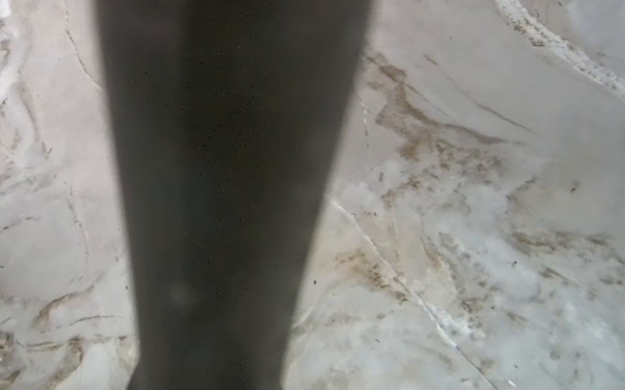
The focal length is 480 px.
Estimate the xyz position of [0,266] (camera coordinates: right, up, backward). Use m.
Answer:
(-0.155, -0.035, -0.221)

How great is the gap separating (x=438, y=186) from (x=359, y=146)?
0.134 ft

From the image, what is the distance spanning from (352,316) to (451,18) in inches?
5.99

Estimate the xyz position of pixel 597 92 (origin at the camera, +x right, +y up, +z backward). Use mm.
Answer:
(138, 51, -274)

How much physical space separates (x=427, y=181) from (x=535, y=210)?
0.050m

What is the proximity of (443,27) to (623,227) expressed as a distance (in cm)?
11.9

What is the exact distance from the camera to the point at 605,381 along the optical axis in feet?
0.845

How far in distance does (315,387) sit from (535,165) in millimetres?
145

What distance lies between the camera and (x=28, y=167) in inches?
8.95

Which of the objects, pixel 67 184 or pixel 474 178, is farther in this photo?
pixel 474 178

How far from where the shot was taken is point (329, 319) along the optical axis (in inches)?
9.55

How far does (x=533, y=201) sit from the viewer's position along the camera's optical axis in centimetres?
26.3

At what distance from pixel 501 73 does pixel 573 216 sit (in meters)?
0.070

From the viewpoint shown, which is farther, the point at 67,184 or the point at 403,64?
the point at 403,64

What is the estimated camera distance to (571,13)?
277 millimetres

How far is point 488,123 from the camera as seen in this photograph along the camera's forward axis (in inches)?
10.39

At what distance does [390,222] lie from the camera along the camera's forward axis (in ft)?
0.825

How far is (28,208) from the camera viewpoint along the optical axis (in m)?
0.225

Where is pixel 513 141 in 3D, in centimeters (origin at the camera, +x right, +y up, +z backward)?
(9.5, 2.7, -26.5)

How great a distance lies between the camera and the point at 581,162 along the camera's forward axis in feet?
0.880
